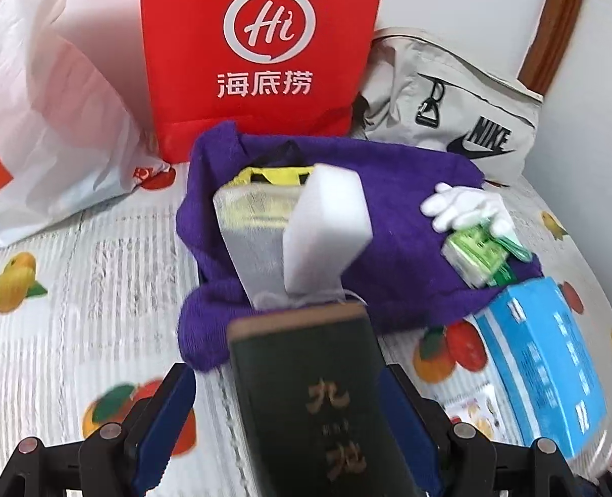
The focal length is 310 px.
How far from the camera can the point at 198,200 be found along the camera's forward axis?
0.772ft

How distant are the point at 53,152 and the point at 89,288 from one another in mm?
115

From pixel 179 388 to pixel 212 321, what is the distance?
0.08 meters

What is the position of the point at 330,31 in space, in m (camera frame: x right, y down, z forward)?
(0.027, -0.218, 0.253)

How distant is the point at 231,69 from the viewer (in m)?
0.26

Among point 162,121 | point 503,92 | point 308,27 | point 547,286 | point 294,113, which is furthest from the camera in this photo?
point 503,92

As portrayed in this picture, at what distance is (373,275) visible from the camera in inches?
10.08

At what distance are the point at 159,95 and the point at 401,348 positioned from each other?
0.31 m

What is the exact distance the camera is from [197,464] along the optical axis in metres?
0.15

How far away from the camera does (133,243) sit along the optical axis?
241 mm

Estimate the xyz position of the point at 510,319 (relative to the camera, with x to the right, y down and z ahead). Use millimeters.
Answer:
(171, 52, 212)

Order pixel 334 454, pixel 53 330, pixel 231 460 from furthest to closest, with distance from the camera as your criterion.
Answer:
pixel 53 330, pixel 231 460, pixel 334 454

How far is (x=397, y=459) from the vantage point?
0.12m

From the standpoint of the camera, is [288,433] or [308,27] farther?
[308,27]

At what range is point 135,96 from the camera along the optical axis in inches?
10.98

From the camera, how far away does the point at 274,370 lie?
137mm

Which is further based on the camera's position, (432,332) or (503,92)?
(503,92)

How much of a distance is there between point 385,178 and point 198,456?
13.16 inches

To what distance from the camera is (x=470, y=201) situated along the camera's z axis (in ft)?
0.99

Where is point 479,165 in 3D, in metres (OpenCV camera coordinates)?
(0.253, -0.128, 0.394)

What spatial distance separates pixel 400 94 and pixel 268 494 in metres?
0.41

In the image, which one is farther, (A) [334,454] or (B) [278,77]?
(B) [278,77]

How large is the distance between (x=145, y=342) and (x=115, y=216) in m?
0.14
